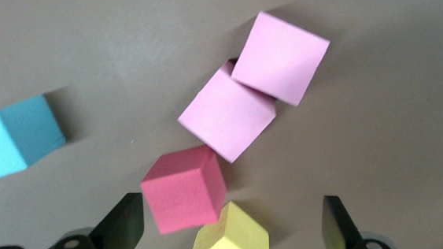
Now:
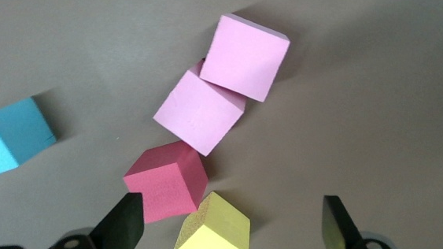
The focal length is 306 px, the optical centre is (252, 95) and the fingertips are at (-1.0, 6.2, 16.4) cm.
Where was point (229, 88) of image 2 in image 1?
[262, 90]
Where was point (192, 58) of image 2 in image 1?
[218, 59]
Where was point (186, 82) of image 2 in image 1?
[216, 82]
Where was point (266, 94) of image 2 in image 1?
[301, 97]
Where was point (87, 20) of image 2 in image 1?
[108, 15]
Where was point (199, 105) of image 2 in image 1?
[228, 107]
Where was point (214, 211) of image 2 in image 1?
[233, 223]
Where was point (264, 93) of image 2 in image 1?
[300, 96]
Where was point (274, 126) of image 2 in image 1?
[301, 133]
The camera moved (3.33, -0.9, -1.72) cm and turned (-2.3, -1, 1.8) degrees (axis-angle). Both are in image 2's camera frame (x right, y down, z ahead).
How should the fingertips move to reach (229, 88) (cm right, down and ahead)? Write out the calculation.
Match in image 1: (262, 90)
Lens distortion: small
With the camera's turn undone = (262, 90) rotated by (2.3, 1, -1.8) degrees = (267, 77)
Disparity in x = 267 - 229 = 38 px
Pixels from centre = 267 - 252 = 15 px
Depth = (focal length × move right - pixels from centre × move ahead) / disparity = (306 × 3.33 - 15 × (-1.72)) / 38 = (1018.98 - (-25.8)) / 38 = 1044.78 / 38 = 27.5 cm
Right of the camera = (x - centre x) × depth / focal length = (229 - 252) × 27.5 / 306 = -2.1 cm
Down from the camera = (y - centre y) × depth / focal length = (88 - 95) × 27.5 / 306 = -0.6 cm
From the fingertips = (right, down, depth) - fingertips = (-2.1, -0.6, 27.5) - (-1.0, 6.2, 16.4) = (-1.1, -6.8, 11.1) cm
Would closing now pinch that exact spot? no
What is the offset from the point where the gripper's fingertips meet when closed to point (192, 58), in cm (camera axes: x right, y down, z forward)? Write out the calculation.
Match in image 1: (218, 59)
Lens distortion: small
With the camera's turn undone = (218, 59) rotated by (2.3, 1, -1.8) degrees = (222, 48)
Disparity in x = 222 - 192 = 30 px
Pixels from centre = 222 - 252 = -30 px
Depth = (focal length × move right - pixels from centre × move ahead) / disparity = (306 × 3.33 - (-30) × (-1.72)) / 30 = (1018.98 - 51.6) / 30 = 967.38 / 30 = 32.2 cm
Right of the camera = (x - centre x) × depth / focal length = (192 - 252) × 32.2 / 306 = -6.3 cm
Down from the camera = (y - centre y) × depth / focal length = (58 - 95) × 32.2 / 306 = -3.9 cm
From the fingertips = (right, down, depth) - fingertips = (-6.3, -3.9, 32.2) - (-1.0, 6.2, 16.4) = (-5.3, -10.1, 15.8) cm
Would closing now pinch that exact spot? no
